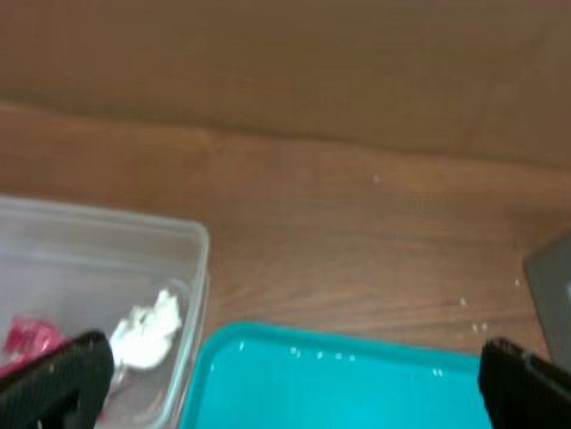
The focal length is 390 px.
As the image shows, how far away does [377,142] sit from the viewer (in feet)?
2.009

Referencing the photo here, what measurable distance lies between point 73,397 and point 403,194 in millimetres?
535

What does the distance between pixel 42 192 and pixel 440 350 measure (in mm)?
536

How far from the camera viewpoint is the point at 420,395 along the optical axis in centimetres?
40.5

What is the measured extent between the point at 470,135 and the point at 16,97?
2.284 feet

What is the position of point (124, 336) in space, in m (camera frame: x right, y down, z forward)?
(-0.155, 0.117, 0.374)

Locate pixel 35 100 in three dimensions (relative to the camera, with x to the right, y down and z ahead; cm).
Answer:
(-38.2, -17.4, 59.7)

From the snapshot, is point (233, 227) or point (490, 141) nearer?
point (233, 227)

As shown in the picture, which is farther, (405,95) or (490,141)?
(490,141)

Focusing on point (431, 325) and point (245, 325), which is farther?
point (431, 325)

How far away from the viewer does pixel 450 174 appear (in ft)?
1.958

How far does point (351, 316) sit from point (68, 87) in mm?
512

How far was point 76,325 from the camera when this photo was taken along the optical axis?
0.416 meters

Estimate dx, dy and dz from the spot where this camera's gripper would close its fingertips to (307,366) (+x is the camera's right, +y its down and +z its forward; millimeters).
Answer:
(22, 128, 317)

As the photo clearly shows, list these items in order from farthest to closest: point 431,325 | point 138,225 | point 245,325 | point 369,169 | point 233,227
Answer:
1. point 369,169
2. point 233,227
3. point 431,325
4. point 245,325
5. point 138,225

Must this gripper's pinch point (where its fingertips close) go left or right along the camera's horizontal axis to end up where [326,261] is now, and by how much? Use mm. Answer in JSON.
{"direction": "right", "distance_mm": 51}

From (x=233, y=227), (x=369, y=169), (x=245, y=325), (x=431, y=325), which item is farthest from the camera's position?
(x=369, y=169)

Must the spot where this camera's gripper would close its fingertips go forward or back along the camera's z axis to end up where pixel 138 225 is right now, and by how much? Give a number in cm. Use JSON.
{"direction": "forward", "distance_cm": 29.0}

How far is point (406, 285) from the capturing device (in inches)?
18.96

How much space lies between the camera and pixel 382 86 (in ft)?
1.726

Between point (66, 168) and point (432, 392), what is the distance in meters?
0.542

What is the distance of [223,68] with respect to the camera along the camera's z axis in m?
0.524

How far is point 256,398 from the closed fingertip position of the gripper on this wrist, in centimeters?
33.3

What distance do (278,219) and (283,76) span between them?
194 millimetres

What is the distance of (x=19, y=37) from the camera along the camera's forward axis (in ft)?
1.674

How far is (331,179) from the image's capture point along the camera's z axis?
0.570m

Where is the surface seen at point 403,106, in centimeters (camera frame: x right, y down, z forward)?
(17.1, -15.5, 55.2)
